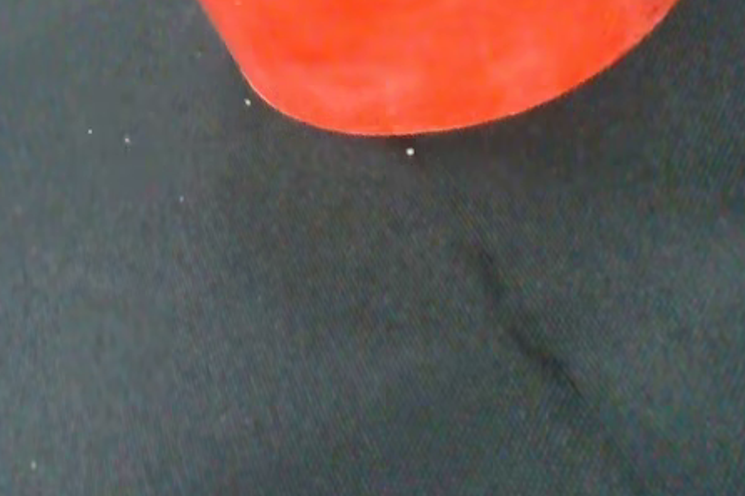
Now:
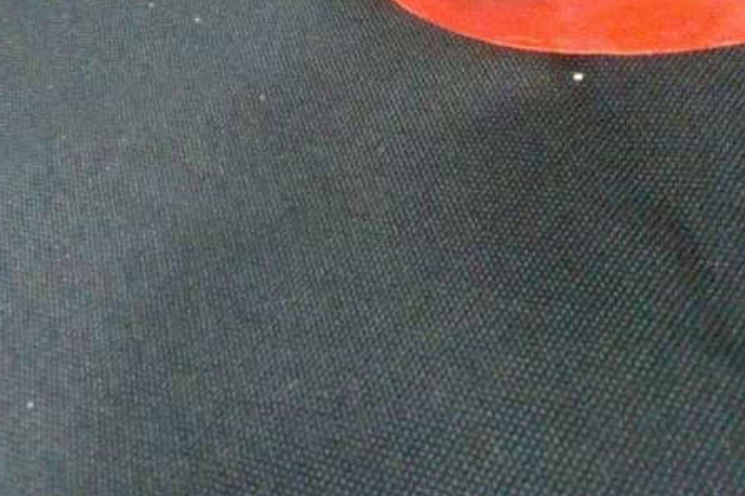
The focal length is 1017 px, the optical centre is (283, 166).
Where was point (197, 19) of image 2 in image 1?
[127, 139]
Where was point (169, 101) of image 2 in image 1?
[112, 210]
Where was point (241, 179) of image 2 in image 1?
[172, 266]
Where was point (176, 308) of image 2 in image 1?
[133, 374]
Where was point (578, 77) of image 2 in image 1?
[410, 152]
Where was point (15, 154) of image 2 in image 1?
out of view
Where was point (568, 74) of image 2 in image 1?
[403, 150]
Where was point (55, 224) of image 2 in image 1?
[35, 322]
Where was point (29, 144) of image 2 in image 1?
[7, 261]
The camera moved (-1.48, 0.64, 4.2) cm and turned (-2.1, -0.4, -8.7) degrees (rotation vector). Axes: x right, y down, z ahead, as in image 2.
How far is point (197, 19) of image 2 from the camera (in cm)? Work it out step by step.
Match in image 1: (127, 139)
Lens distortion: small
Without the rotation = (127, 139) rotated by (2.1, 0.4, 8.7) degrees = (143, 79)
Parallax in y = 79 - 19 = 60 px
Pixels from centre = 79 - 166 = -87 px
Depth = (focal length * move down - pixels from centre * move ahead) / parallax = (1017 * 0.64 - (-87) * 4.2) / 60 = (650.88 - (-365.4)) / 60 = 1016.28 / 60 = 16.9 cm
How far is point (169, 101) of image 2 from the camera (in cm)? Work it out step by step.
Match in image 1: (112, 210)
Lens distortion: small
Without the rotation = (112, 210) rotated by (2.1, 0.4, 8.7) degrees = (117, 147)
Parallax in x = 117 - 169 = -52 px
Pixels from centre = 117 - 283 = -166 px
Depth = (focal length * move right - pixels from centre * move ahead) / parallax = (1017 * (-1.48) - (-166) * 4.2) / (-52) = (-1505.16 - (-697.2)) / (-52) = -807.96 / (-52) = 15.5 cm
